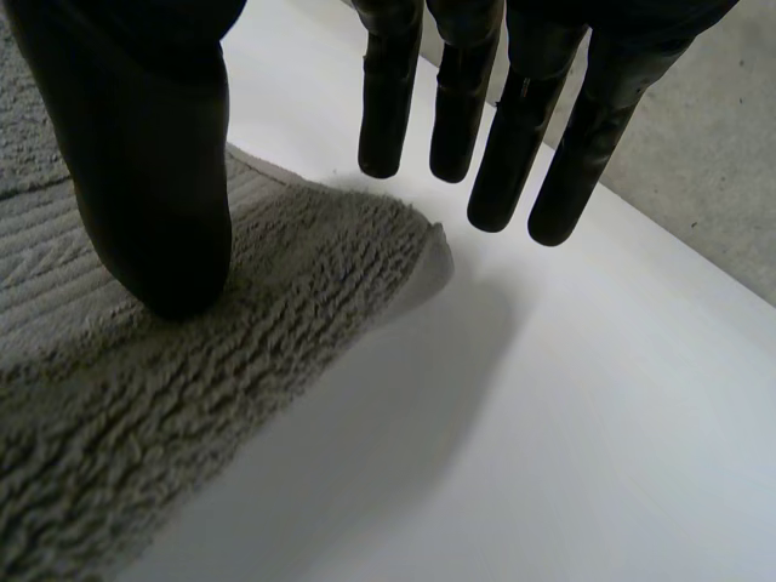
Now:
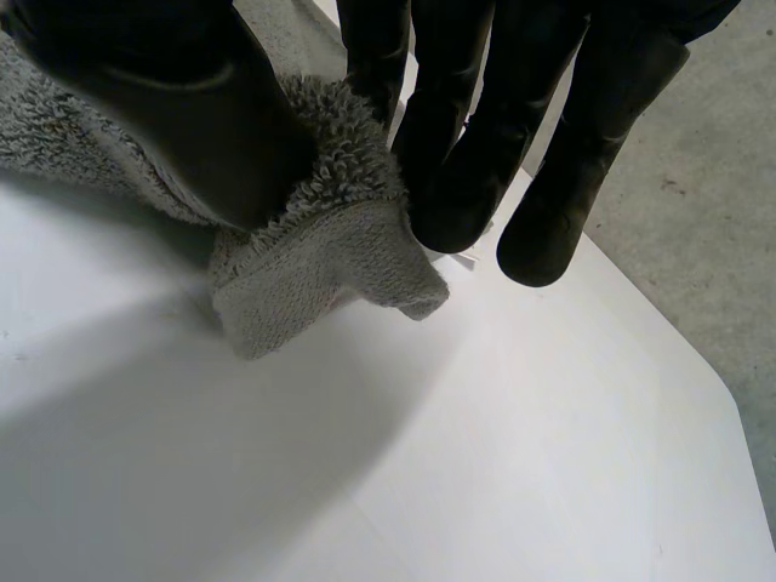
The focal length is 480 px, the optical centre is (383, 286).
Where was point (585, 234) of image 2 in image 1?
[676, 239]
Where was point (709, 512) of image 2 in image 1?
out of view
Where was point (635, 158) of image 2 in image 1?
[738, 126]
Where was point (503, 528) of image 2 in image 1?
out of view
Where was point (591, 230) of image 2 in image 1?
[684, 233]
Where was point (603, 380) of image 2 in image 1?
out of view
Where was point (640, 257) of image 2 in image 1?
[764, 259]
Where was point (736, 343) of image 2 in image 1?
out of view
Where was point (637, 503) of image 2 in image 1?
out of view
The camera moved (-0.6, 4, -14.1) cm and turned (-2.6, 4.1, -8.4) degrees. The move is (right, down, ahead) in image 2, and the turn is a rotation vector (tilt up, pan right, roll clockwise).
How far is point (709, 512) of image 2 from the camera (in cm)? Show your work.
Same point in image 1: out of view, so can't triangulate
Depth ≈ 32.5 cm
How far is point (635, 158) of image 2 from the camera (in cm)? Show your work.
Same point in image 1: (738, 126)
Lens distortion: small
Without the rotation = (738, 126) rotated by (2.6, -4.1, 8.4) degrees = (712, 160)
Disparity in x = 712 - 635 = 77 px
Pixels from centre = 712 - 383 = 329 px
Depth = (focal length * move right - pixels from centre * move ahead) / disparity = (480 * (-0.6) - 329 * (-14.1)) / 77 = (-288 - (-4638.9)) / 77 = 4350.9 / 77 = 56.5 cm
